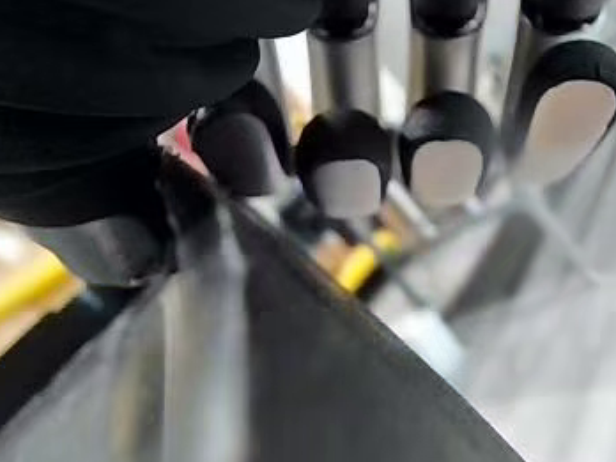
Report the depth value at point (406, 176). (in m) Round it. 0.12 m
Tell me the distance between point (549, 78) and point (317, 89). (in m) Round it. 0.05 m
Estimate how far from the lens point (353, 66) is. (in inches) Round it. 5 in
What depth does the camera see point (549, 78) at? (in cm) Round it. 10 cm
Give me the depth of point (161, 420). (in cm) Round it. 7 cm
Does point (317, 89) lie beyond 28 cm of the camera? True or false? false
